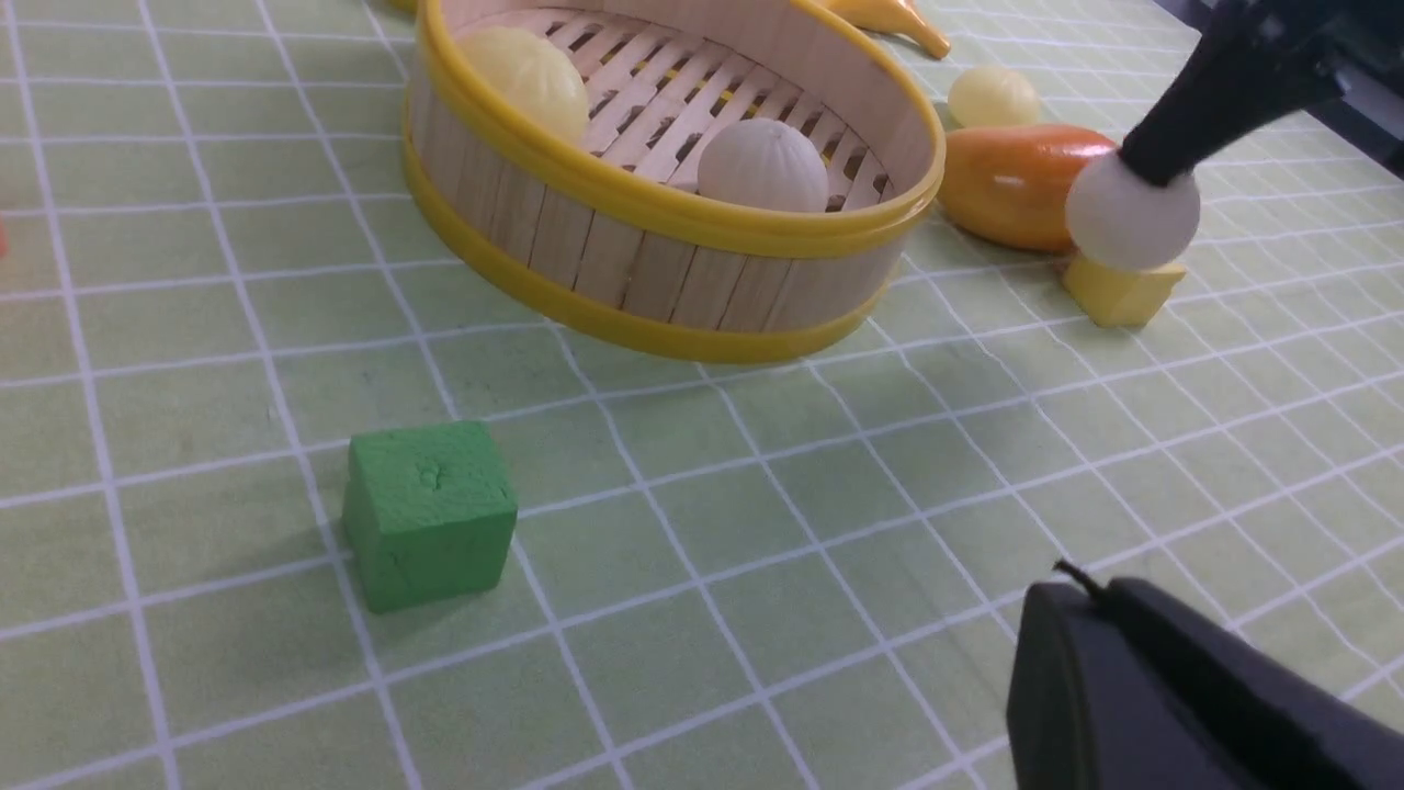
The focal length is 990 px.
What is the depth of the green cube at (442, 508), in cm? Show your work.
Actual size ≈ 4.6 cm
Opposite edges: (346, 530), (514, 492)
Apparent size = sqrt((514 - 346)^2 + (530 - 492)^2) = 172 px
Depth = focal length * actual size / apparent size = 990 * 4.6 / 172 = 26.5 cm
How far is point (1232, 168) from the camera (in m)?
0.704
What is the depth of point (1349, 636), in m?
0.377
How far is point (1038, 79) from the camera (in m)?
0.707
